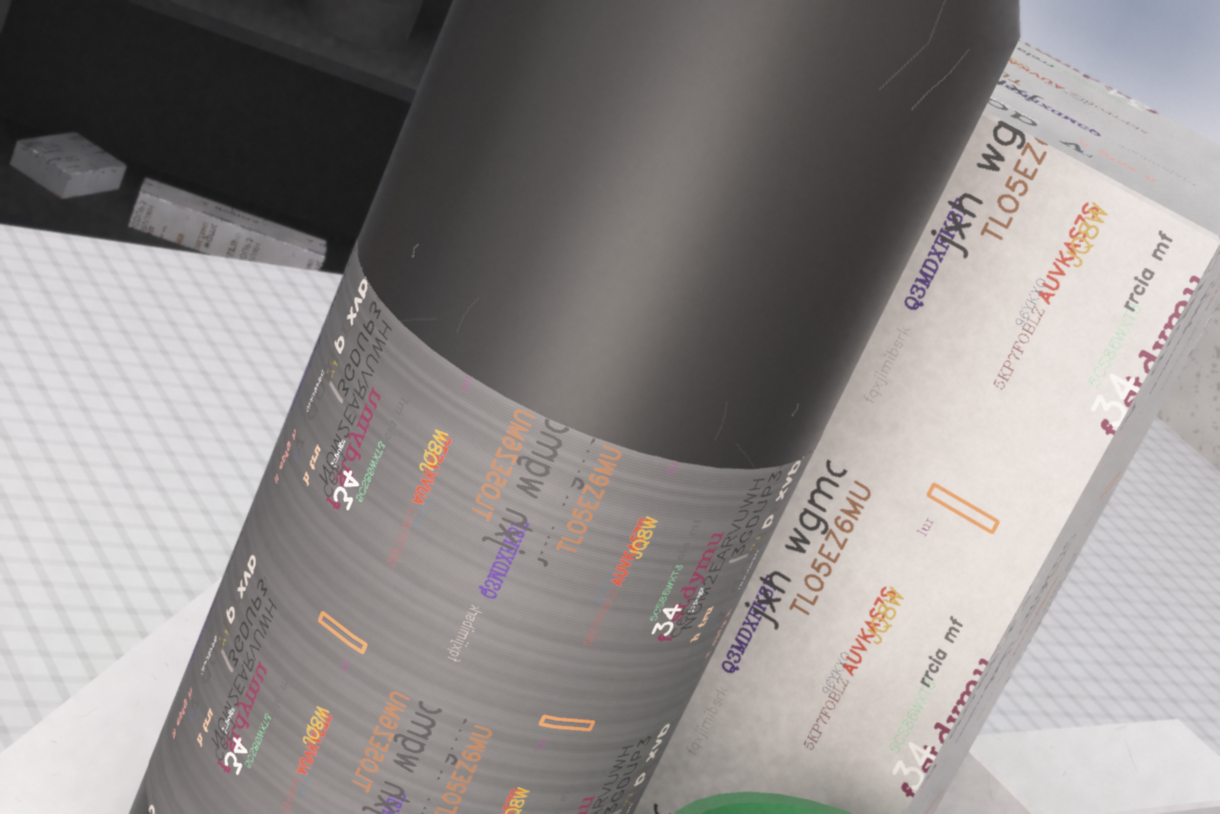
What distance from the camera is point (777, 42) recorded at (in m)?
0.370

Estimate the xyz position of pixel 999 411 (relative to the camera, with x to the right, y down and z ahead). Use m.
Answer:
(0.073, 0.001, 0.470)

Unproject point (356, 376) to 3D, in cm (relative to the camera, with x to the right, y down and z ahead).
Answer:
(-4.2, -0.5, 41.5)

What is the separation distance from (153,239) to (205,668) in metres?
2.050

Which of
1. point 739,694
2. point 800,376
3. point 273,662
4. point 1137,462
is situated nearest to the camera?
point 800,376

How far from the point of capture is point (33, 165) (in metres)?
2.458

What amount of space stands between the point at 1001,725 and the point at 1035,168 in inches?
35.79

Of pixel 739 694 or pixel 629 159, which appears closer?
pixel 629 159

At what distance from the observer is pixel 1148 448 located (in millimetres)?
1816

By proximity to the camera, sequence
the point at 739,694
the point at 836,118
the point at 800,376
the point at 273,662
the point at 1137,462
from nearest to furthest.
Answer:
1. the point at 836,118
2. the point at 800,376
3. the point at 273,662
4. the point at 739,694
5. the point at 1137,462

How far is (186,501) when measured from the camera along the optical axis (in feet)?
3.913

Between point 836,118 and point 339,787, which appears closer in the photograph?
point 836,118

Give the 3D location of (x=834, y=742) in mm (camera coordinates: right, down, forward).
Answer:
(45, 67, 500)

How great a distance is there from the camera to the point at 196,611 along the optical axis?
0.605 m

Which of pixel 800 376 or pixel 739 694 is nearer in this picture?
pixel 800 376

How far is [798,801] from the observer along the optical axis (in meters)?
0.470

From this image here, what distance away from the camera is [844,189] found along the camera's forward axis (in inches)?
15.19

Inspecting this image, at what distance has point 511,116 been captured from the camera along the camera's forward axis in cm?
38.8

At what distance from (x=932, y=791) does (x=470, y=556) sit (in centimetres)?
16.6

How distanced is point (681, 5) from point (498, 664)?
0.379ft

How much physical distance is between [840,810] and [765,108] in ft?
0.516

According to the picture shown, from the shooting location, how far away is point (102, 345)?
1.299 meters

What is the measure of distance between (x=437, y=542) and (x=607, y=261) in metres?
0.057
